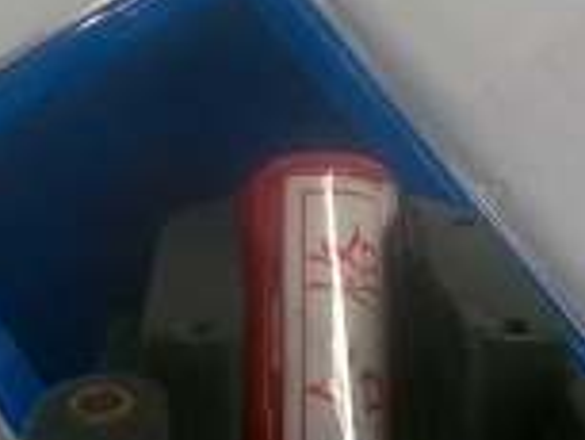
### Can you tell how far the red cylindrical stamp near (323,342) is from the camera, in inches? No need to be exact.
4 inches

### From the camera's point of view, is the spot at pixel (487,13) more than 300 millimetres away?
no

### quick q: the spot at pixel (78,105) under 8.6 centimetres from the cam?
no

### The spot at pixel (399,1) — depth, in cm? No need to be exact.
17 centimetres

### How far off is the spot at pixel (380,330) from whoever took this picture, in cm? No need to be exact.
10 centimetres

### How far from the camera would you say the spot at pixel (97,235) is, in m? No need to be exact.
0.13 metres

